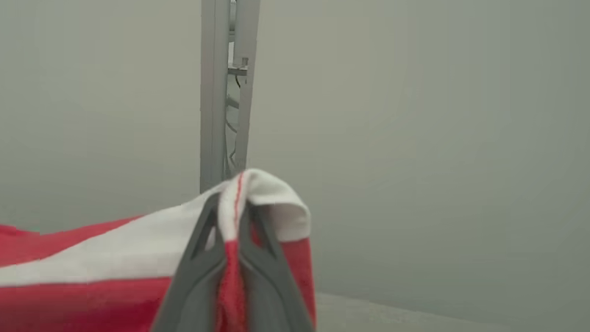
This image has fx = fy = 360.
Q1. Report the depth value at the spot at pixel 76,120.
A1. 55.1 cm

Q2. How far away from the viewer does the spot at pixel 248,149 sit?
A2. 55.6 cm

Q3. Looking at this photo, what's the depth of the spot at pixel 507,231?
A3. 55.4 cm

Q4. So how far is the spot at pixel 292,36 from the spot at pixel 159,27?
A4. 18.7 cm

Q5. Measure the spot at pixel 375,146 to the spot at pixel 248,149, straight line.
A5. 18.3 cm

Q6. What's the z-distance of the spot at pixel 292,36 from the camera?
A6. 48.4 cm

